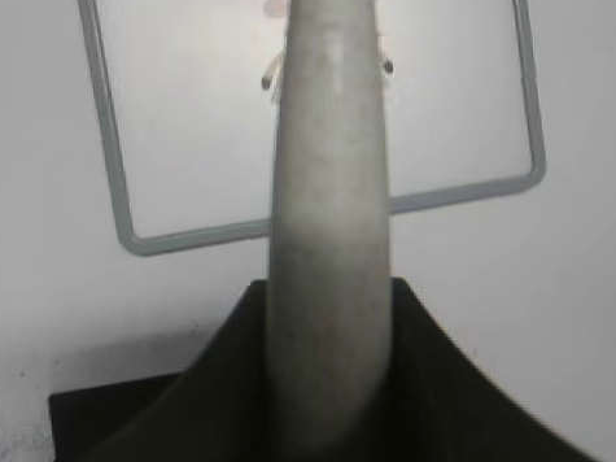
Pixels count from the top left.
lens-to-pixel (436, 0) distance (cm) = 31.5
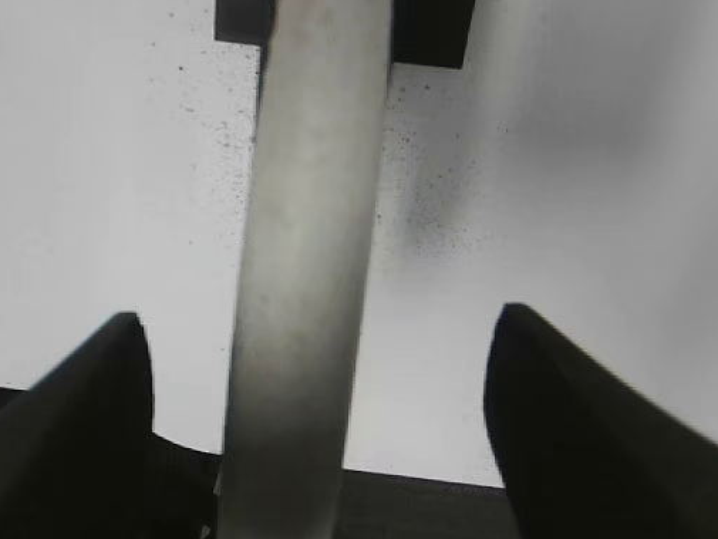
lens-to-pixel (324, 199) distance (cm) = 8.7
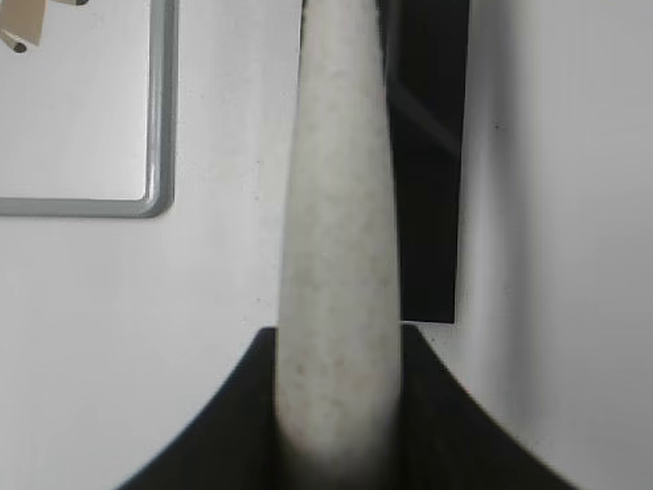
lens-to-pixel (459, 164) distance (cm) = 29.4
